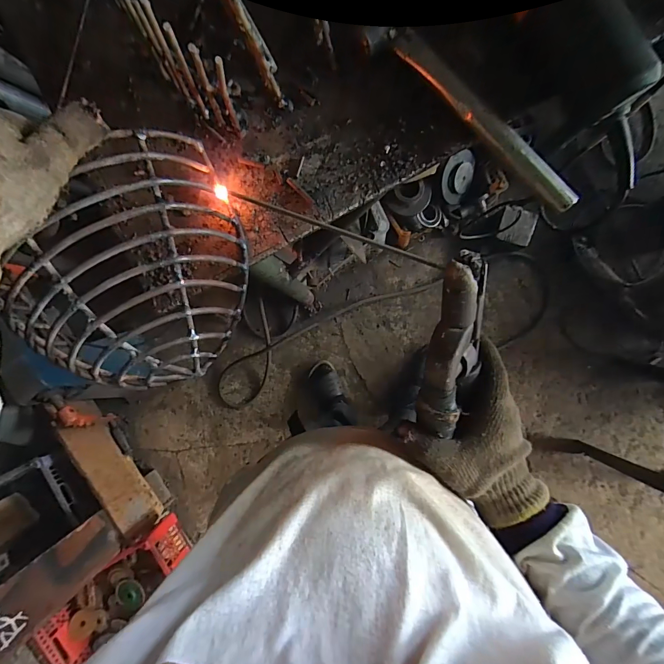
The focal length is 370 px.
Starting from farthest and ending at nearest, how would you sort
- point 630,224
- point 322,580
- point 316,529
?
point 630,224 > point 316,529 > point 322,580

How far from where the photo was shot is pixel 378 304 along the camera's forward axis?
48.31 inches

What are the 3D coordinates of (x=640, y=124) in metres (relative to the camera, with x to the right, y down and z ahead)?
(0.907, -0.610, 1.100)

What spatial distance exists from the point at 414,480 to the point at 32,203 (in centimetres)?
32.8

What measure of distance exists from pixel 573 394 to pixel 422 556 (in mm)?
1179

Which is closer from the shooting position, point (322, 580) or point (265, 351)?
point (322, 580)

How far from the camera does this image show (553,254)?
1136 mm

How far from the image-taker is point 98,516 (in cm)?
101.5

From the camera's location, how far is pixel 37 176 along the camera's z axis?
23.6cm

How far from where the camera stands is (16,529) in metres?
1.112

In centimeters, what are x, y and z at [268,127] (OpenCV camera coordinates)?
(-6.1, -19.6, 35.8)

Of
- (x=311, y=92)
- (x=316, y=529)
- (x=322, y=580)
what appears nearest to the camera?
(x=322, y=580)

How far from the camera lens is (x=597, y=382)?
1.158 metres

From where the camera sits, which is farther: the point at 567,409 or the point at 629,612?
the point at 567,409

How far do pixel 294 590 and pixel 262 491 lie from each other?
0.084m

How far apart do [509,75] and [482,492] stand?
37.1 cm

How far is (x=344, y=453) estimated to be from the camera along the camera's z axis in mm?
318

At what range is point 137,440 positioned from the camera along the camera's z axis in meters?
1.313

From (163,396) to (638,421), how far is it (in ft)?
5.150

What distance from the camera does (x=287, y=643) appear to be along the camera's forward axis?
0.666ft

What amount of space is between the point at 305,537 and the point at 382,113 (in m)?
0.360

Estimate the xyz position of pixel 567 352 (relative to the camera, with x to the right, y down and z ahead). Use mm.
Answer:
(737, 64, 1173)

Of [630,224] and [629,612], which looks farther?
[630,224]
